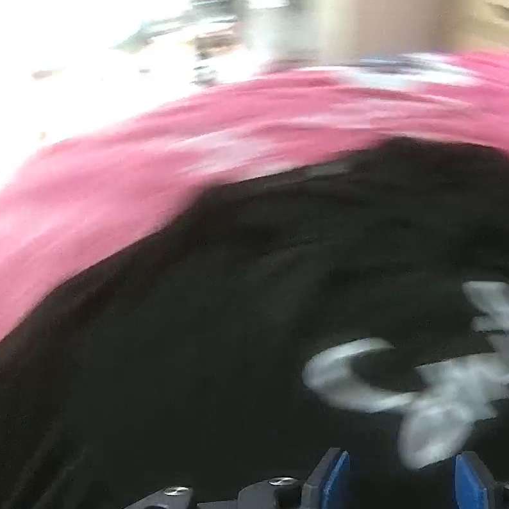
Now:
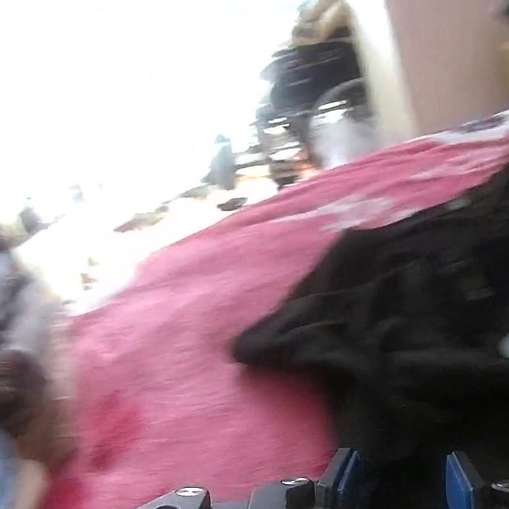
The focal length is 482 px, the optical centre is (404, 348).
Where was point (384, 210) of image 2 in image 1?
[252, 158]
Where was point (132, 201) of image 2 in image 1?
[43, 55]
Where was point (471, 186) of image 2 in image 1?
[350, 147]
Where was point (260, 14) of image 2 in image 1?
out of view
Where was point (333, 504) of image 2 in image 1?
on the gripper
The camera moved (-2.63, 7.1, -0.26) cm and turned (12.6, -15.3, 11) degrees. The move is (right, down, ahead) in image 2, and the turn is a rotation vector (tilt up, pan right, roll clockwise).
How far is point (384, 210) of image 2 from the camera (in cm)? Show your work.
Same point in image 1: (252, 158)
Lens distortion: too large to triangulate
Depth ~ 44.3 cm
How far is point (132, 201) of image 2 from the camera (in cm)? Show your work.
Same point in image 1: (43, 55)
Lens distortion: too large to triangulate
Depth ~ 209.1 cm
